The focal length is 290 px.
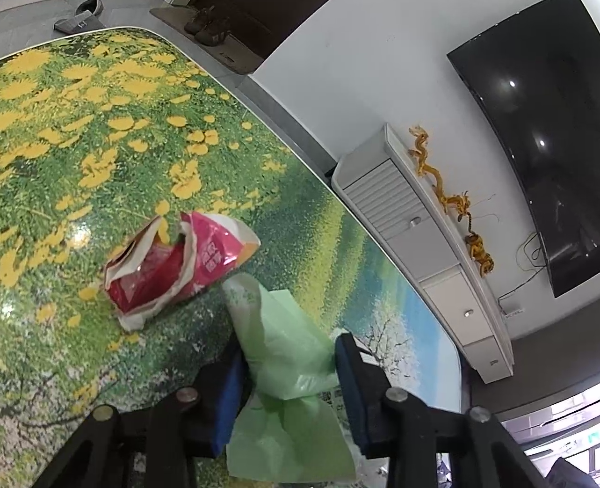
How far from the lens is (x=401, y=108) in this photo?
3.635 feet

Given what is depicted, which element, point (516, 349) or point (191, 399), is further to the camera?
point (516, 349)

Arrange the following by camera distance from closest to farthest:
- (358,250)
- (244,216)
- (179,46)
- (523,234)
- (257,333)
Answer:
(257,333) → (244,216) → (358,250) → (179,46) → (523,234)

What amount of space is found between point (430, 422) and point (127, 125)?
0.206 meters

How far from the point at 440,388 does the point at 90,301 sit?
336 mm

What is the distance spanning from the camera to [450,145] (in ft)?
3.687

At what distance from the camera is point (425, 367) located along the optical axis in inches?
10.34

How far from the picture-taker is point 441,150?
3.792 feet

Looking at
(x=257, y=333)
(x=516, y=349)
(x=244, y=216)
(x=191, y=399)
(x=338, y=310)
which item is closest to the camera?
(x=191, y=399)

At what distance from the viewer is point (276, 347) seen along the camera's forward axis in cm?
10.2

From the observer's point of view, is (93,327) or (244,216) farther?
(244,216)

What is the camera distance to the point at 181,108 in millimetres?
185

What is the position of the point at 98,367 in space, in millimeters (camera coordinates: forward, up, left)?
(84, -46, 78)

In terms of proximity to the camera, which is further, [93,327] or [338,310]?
[338,310]

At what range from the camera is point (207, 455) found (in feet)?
0.195

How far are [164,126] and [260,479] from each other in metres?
0.207

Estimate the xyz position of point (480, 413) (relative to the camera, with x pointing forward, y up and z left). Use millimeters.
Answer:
(62, -49, -55)

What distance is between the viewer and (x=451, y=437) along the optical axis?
0.060 m

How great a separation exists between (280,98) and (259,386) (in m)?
1.370

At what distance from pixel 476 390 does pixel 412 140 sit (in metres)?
1.793

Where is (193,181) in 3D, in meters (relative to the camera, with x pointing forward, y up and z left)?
(0.163, 0.039, 0.064)

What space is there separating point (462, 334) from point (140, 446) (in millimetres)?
1712

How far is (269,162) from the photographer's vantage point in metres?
0.229
